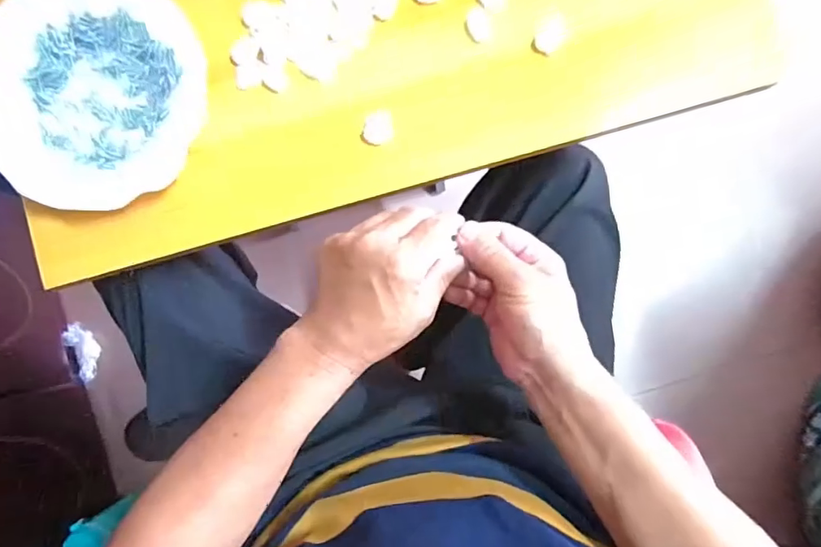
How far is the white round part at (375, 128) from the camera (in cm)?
39.8
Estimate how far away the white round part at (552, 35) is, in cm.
38.8
